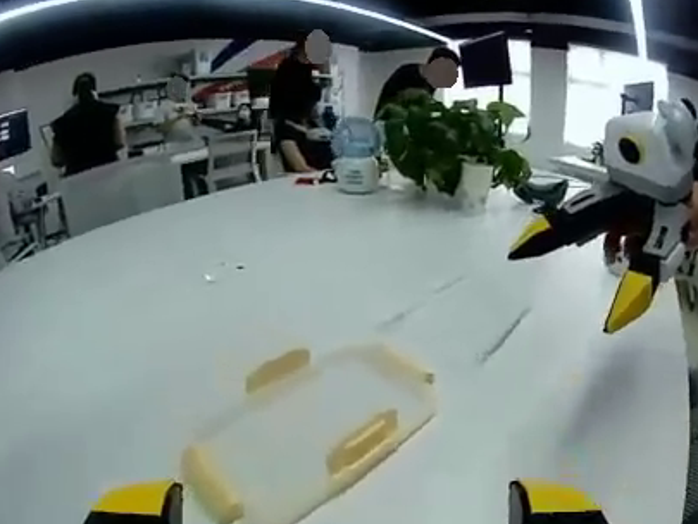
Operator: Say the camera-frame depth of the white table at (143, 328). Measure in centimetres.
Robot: Roughly 38 centimeters
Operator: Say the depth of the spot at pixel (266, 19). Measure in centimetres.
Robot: Roughly 466 centimeters
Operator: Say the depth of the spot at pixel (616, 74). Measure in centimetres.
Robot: Roughly 398 centimeters
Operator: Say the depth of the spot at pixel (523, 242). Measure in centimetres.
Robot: Roughly 29 centimeters
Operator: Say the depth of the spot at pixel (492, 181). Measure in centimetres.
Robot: Roughly 80 centimeters
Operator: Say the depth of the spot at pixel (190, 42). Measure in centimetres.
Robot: Roughly 447 centimeters
